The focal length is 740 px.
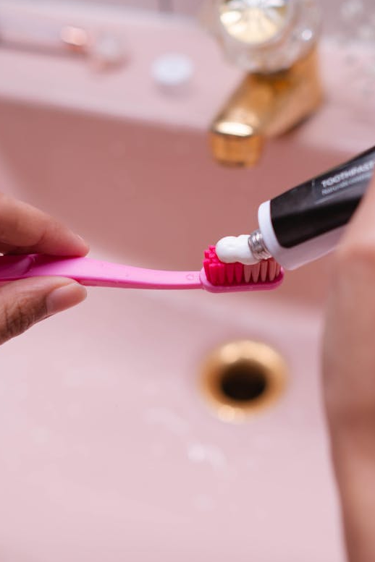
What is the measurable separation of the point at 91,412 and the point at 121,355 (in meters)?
0.06

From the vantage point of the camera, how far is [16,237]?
39 cm

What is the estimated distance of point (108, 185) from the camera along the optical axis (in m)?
0.61

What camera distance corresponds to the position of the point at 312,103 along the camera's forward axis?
1.83 ft

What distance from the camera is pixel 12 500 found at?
1.68 ft

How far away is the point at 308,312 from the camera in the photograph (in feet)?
2.02

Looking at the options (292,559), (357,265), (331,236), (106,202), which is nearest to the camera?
(357,265)

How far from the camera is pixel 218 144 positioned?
48 cm

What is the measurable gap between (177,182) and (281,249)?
281 mm

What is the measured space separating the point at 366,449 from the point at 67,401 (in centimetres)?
38

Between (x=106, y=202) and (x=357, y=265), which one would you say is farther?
(x=106, y=202)

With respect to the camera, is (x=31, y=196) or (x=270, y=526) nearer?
(x=270, y=526)

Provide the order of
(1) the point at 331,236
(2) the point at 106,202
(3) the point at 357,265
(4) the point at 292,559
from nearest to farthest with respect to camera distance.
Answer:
(3) the point at 357,265
(1) the point at 331,236
(4) the point at 292,559
(2) the point at 106,202

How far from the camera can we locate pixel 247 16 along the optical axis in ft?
1.61

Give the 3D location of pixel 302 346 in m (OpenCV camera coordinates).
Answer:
(0.10, 0.06, 0.63)

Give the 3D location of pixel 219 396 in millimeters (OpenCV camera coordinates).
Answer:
(27, 95, 614)

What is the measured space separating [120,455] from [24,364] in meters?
0.11

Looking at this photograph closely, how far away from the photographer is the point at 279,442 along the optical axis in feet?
1.90

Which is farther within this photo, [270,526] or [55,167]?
[55,167]

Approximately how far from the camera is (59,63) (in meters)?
0.64

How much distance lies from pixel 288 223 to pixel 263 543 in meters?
0.28

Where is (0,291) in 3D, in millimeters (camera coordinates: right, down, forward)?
(-92, 5, 369)

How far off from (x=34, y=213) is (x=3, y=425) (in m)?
0.23
